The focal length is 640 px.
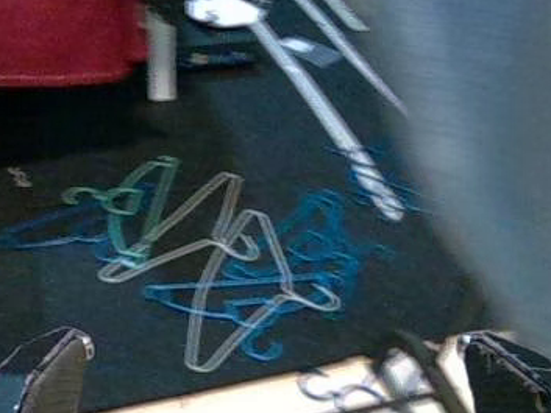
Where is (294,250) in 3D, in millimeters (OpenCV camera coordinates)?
(34, 80, 1156)

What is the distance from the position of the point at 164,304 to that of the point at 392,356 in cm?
37.3

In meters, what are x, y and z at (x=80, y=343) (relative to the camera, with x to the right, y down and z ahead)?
(-0.033, 0.023, 0.106)

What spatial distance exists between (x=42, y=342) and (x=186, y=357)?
879mm

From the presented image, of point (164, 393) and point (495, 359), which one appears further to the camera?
point (164, 393)

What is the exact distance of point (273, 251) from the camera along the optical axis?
1147mm

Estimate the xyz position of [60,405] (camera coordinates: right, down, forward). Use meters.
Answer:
(-0.032, 0.030, 0.091)

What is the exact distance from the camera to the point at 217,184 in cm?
127.9

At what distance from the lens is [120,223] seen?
1.160m

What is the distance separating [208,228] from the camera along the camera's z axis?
3.865 feet

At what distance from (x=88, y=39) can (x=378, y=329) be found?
700 mm

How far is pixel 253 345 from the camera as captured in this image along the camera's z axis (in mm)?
983

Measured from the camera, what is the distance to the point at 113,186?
123.9 centimetres

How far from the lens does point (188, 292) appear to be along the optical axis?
3.444ft

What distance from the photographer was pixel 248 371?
0.947 metres

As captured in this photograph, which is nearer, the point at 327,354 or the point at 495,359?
the point at 495,359

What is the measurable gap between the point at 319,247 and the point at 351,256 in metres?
0.061

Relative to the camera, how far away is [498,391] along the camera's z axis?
0.099 m

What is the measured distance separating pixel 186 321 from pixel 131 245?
0.199 meters

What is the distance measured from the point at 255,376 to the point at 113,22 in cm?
64.9
